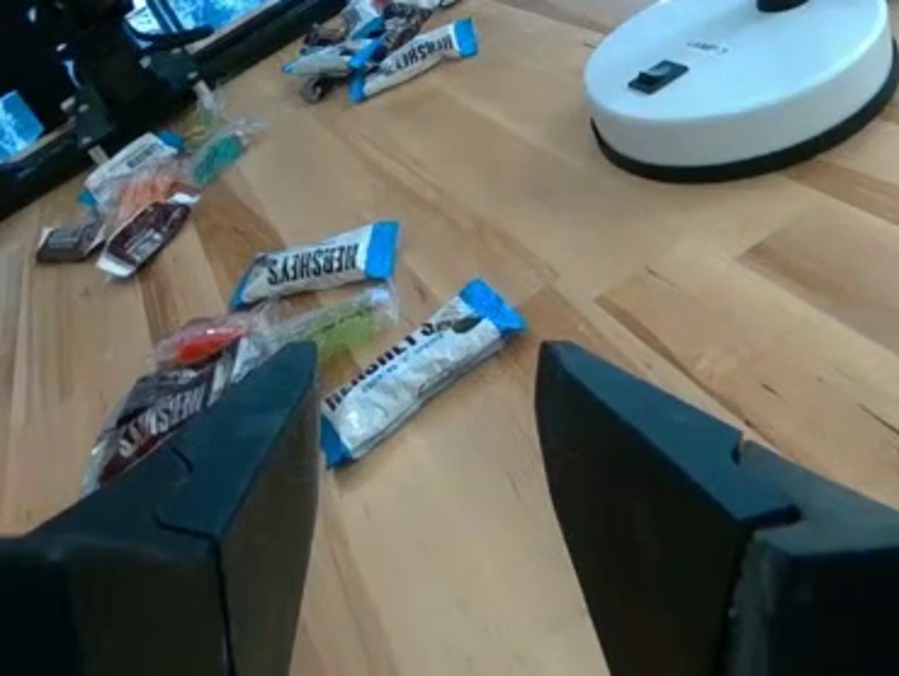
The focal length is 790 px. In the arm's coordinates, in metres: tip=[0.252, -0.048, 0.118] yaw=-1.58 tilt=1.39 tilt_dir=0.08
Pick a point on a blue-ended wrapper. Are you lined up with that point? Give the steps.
Blue-ended wrapper: pixel (317, 258)
Spot straight below the gripper: below the picture
Error right in the picture ~ -0.091 m
Error up in the picture ~ 0.242 m
Picture right, in the arm's axes = (cos(yaw), sin(yaw)) = (cos(-1.58), sin(-1.58)) = (-0.009, -1.000)
Picture up, in the arm's axes = (-sin(yaw), cos(yaw)) = (1.000, -0.009)
Move = error right * picture right + error up * picture up = -0.091 * (-0.009, -1.000) + 0.242 * (1.000, -0.009) = (0.243, 0.089) m
Goal = tip + move = (0.252, -0.048) + (0.243, 0.089) = (0.495, 0.041) m
Distance to move = sqrt(0.243**2 + 0.089**2) = 0.259 m
Lined up (within 0.02 m)? 0.259 >= 0.02, so no
